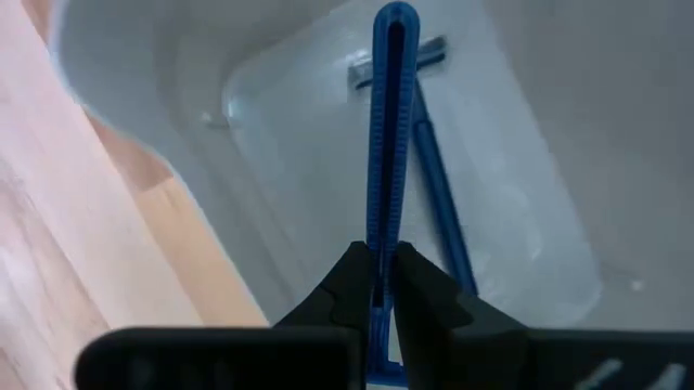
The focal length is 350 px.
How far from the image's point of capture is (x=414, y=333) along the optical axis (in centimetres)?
7.5

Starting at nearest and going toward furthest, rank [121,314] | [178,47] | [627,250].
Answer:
[178,47] < [627,250] < [121,314]

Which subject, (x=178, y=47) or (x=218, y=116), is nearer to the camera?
(x=178, y=47)

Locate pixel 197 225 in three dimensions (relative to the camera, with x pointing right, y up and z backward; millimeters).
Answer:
(-72, -14, -170)

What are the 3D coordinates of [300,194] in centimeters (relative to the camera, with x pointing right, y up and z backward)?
(-2.2, 0.1, -16.4)

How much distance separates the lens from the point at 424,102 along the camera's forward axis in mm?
160

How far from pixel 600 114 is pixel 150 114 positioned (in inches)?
6.23

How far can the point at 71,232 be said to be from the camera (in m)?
0.17

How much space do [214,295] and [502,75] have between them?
0.563 feet

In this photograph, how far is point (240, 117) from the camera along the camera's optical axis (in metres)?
0.16

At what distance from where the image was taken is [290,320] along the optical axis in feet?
0.20

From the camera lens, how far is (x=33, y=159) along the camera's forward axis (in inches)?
6.56

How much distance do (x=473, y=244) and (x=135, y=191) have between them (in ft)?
0.54

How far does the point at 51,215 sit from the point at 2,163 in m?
0.03

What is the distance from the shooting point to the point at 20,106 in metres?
0.16

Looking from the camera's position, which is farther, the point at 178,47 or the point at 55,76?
the point at 55,76

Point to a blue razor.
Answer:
[387,129]

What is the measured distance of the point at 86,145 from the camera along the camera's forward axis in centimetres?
16.5
